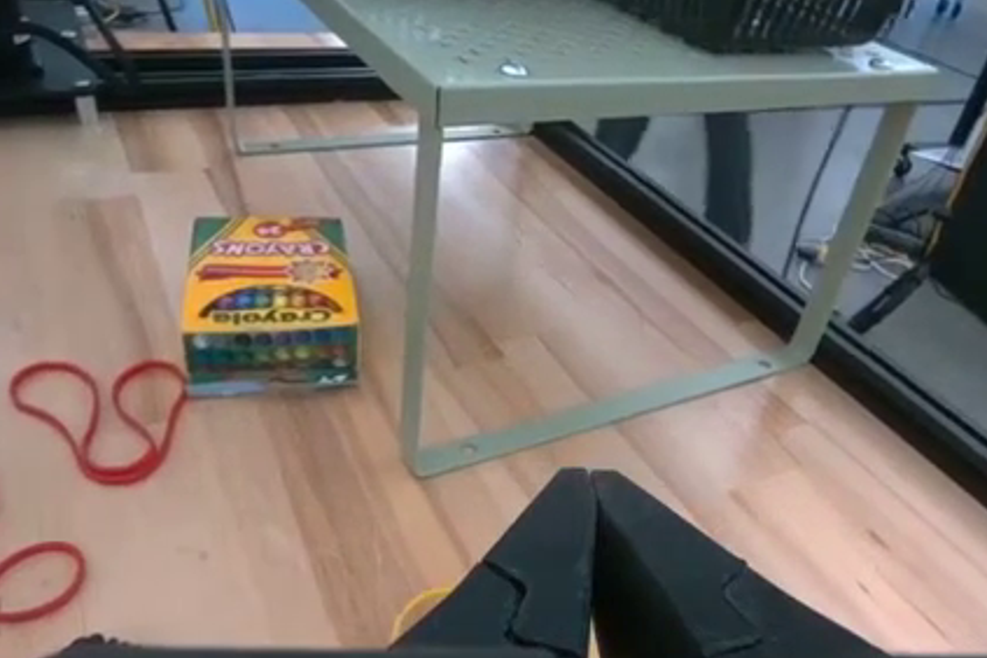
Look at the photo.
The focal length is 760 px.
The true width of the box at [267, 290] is 7.2 centimeters.
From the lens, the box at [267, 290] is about 34.0 centimeters away.
